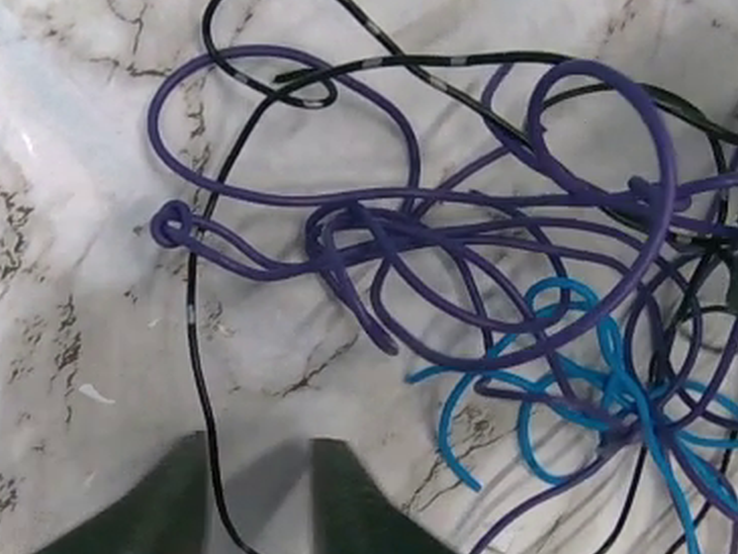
Work out how far pixel <706, 490> is from the camera's viewpoint. Tell me briefly.

Estimated at 18.7 centimeters.

distance from camera to pixel <45, 334>? Tell me briefly.

13.7 centimeters or so.

Determine whether pixel <650, 284> is positioned at a distance of less than 13 centimeters from the camera.

no

How far is pixel <706, 490> located from pixel <650, 284>? Tell me briefly.

Close to 5.3 centimeters.

